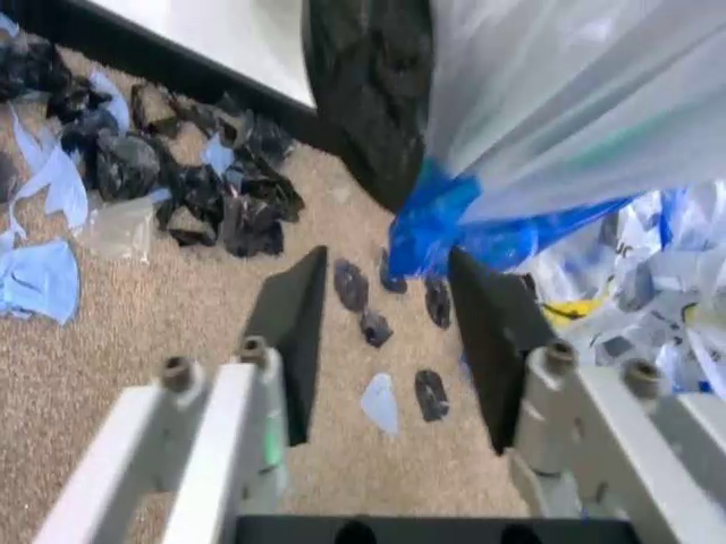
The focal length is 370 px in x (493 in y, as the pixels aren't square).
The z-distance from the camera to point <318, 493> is 0.369 m.
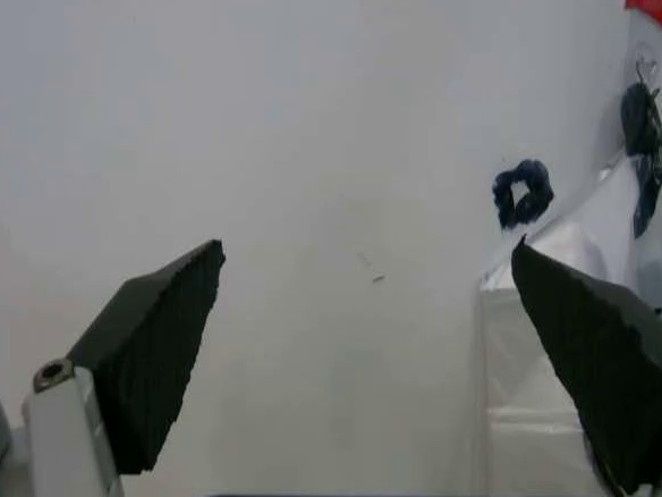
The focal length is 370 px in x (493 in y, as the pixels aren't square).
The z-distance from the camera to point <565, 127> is 0.356 m.
